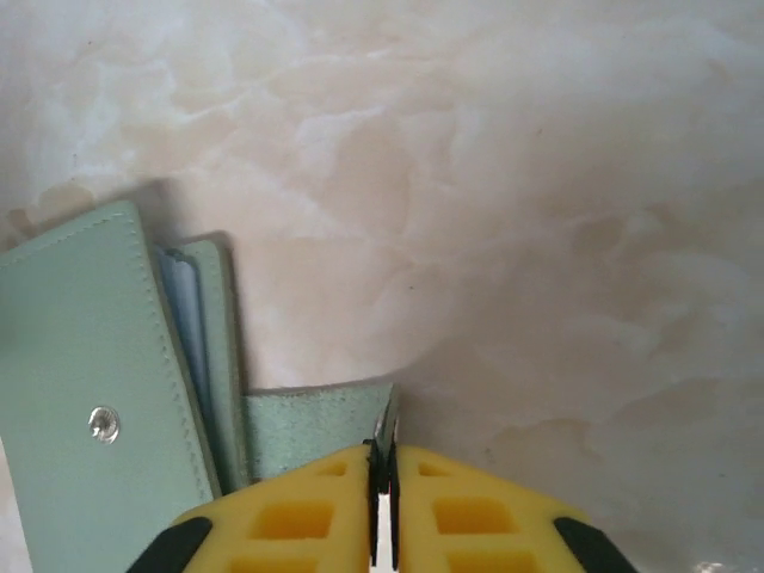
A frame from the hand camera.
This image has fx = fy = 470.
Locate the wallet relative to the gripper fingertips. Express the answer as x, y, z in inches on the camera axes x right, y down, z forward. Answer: [-2.5, -0.1, 0.9]
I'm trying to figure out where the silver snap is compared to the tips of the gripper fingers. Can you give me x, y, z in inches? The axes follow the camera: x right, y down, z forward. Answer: [-2.8, -0.1, 1.0]
